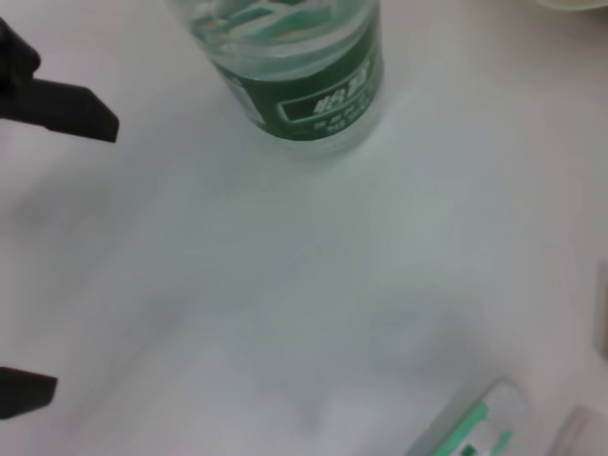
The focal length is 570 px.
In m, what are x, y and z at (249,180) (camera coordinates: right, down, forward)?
(-0.026, -0.021, 0.247)

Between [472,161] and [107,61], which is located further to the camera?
[107,61]

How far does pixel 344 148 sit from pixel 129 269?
105 mm

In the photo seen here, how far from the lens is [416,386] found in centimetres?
22.2

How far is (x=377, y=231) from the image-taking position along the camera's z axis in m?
0.236

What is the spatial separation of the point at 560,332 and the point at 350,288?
0.081m

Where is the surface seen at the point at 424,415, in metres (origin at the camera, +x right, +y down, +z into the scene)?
(0.043, 0.071, 0.220)

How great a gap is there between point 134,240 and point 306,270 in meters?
0.076

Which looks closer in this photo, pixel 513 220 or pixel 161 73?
pixel 513 220

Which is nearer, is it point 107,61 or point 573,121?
point 573,121

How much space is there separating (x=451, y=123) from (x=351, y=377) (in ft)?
0.365

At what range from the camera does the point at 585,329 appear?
0.716 ft

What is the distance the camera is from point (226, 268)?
24.1cm

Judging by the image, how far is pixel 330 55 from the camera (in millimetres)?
164

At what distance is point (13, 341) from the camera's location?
24.7cm

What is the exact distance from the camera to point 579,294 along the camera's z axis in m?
0.221

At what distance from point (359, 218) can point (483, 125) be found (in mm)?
64

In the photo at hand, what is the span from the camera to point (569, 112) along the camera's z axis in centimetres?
23.5

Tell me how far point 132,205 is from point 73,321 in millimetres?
55

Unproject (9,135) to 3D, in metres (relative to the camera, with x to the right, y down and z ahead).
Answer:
(-0.138, -0.043, 0.267)

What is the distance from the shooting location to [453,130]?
23.9 cm
